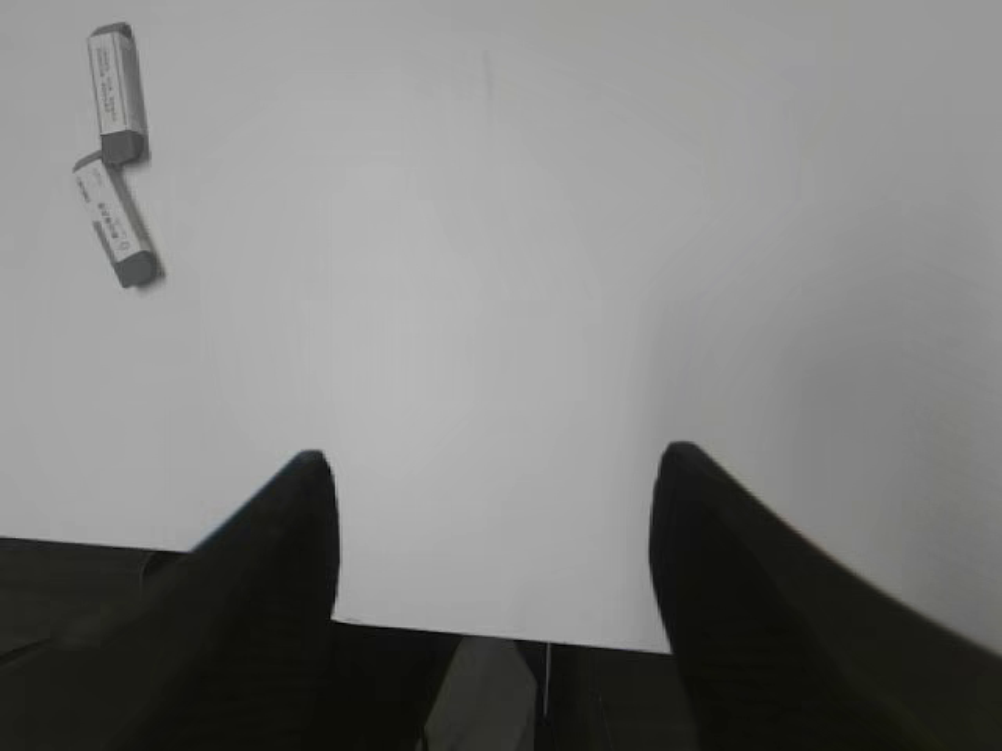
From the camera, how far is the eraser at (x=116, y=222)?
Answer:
32.8 cm
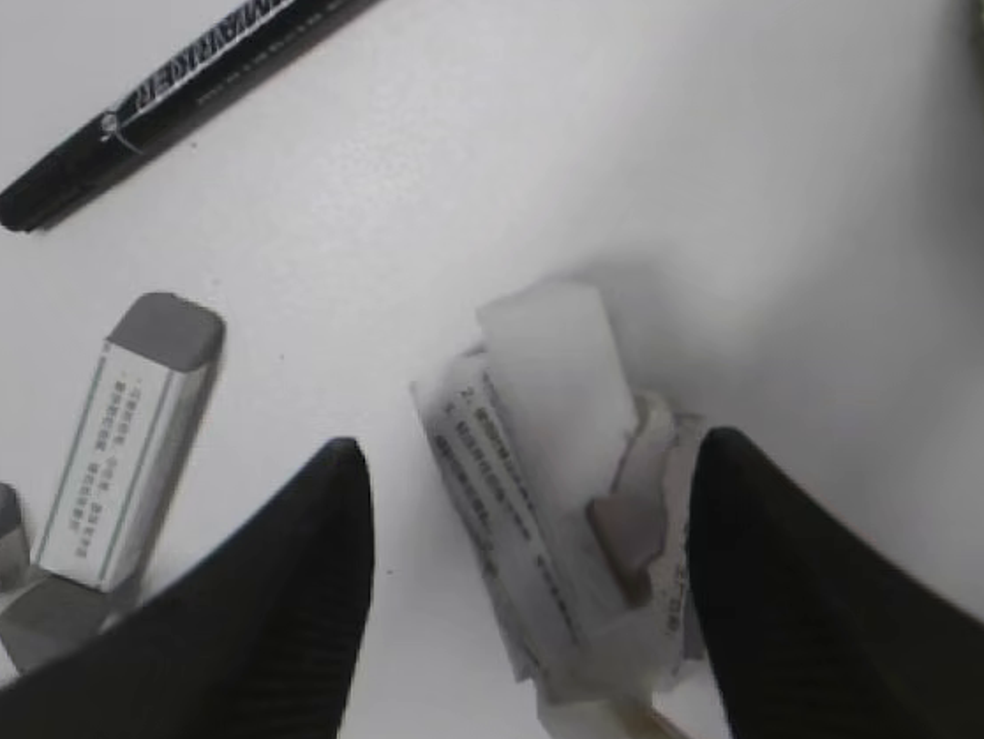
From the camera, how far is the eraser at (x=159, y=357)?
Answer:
15.0 cm
